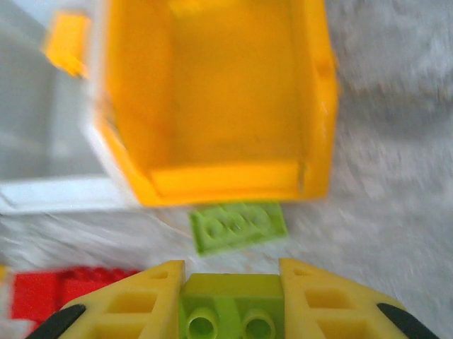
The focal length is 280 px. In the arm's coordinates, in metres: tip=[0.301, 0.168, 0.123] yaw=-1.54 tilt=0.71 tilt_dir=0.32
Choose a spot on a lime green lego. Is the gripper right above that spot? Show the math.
Lime green lego: pixel (229, 300)
Where the gripper would land: (230, 274)
Gap right in the picture ≈ 0.005 m
Gap up in the picture ≈ -0.004 m
Picture right, in the arm's axes = (cos(yaw), sin(yaw)) = (cos(-1.54), sin(-1.54)) = (0.031, -1.000)
Picture up, in the arm's axes = (-sin(yaw), cos(yaw)) = (1.000, 0.031)
Move = gap right × picture right + gap up × picture up = 0.005 × (0.031, -1.000) + (-0.004) × (1.000, 0.031) = (-0.004, -0.005) m
Goal = tip + move = (0.301, 0.168) + (-0.004, -0.005) = (0.297, 0.163) m
Length of the move = √((-0.004)² + (-0.005)²) = 0.006 m
Lined up (within 0.02 m)? 0.006 < 0.02, so yes
